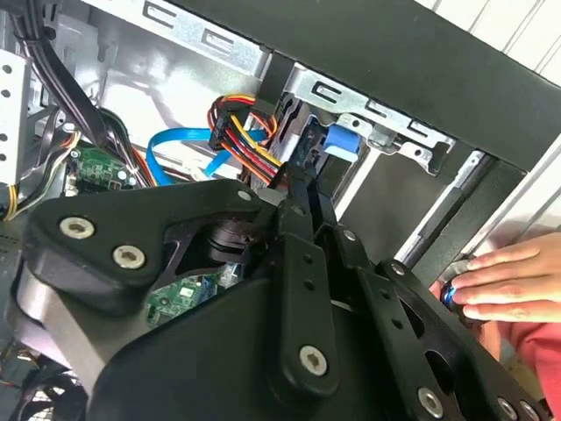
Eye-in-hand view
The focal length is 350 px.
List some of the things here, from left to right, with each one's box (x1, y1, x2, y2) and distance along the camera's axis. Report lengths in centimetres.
1. black computer fan: [10, 359, 88, 421], 34.2 cm
2. black cable bundle: [11, 0, 153, 187], 20.7 cm
3. green circuit board: [75, 146, 130, 190], 31.3 cm
4. blue flat cable: [146, 128, 266, 185], 19.0 cm
5. green circuit board: [147, 276, 211, 328], 40.4 cm
6. blue flat cable: [203, 150, 231, 177], 25.8 cm

